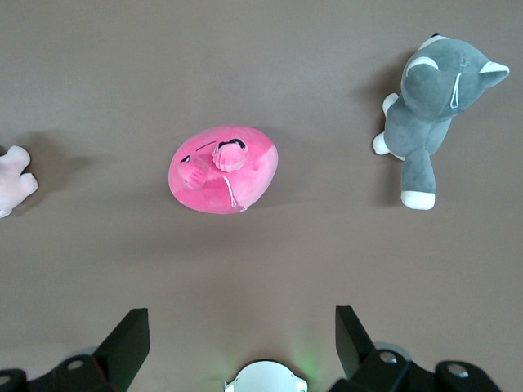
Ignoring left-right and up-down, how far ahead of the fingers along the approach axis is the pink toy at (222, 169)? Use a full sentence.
The remaining forward travel before the fingers are even with the pink toy at (222, 169) is 0.286 metres.
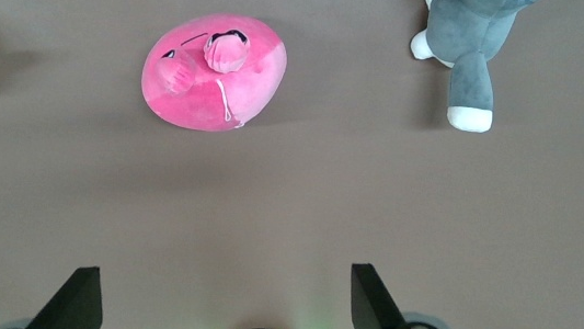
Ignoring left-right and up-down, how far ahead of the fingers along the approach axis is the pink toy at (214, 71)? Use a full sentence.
The remaining forward travel before the fingers are even with the pink toy at (214, 71) is 0.323 metres.
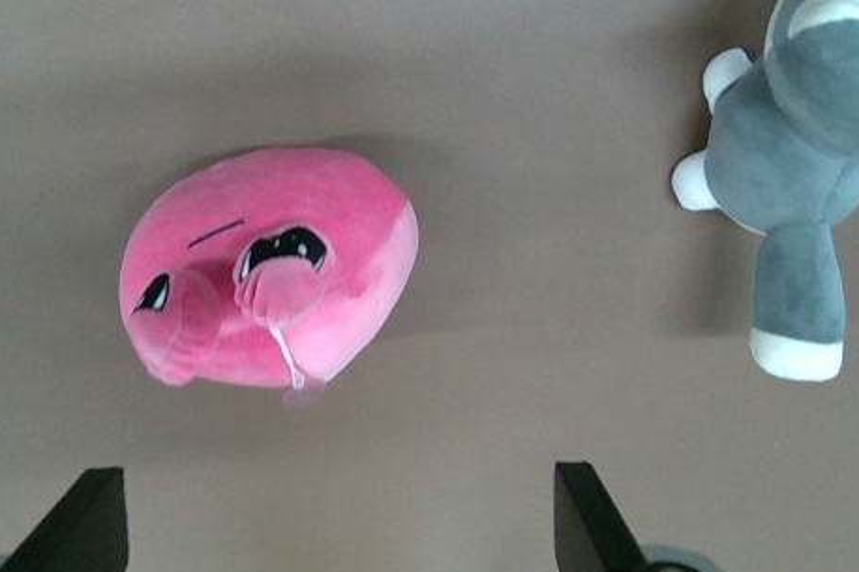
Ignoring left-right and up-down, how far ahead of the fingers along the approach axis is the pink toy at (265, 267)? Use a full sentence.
The remaining forward travel before the fingers are even with the pink toy at (265, 267) is 0.179 metres.
